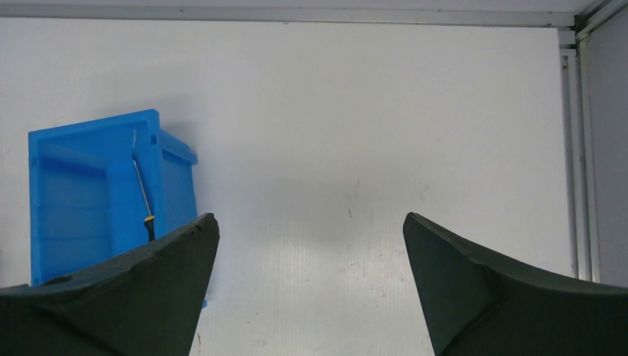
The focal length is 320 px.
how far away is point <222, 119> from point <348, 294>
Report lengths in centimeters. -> ~30.3 cm
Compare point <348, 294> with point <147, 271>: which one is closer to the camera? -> Point <147, 271>
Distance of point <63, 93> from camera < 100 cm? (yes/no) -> Yes
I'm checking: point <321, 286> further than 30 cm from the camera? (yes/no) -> Yes
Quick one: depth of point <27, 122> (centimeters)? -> ~48.6 cm
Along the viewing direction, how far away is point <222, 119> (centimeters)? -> ~46.6 cm
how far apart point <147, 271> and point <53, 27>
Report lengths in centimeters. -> ~62.0 cm
